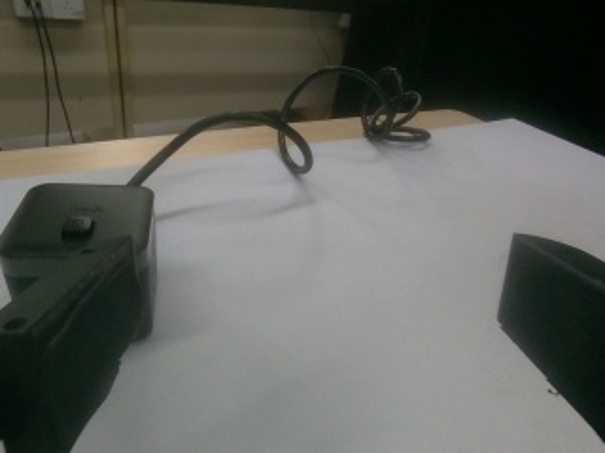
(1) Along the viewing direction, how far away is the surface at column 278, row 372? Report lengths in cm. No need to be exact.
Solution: Estimated at 20 centimeters.
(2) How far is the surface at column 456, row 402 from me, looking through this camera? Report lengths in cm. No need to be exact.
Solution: 21 centimeters from the camera.
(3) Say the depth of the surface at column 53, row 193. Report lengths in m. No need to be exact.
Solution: Looks like 0.20 meters.
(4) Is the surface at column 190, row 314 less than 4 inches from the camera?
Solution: no
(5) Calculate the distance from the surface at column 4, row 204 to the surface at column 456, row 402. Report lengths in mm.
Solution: 309 millimeters or so.
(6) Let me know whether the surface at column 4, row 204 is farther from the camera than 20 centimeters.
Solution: yes
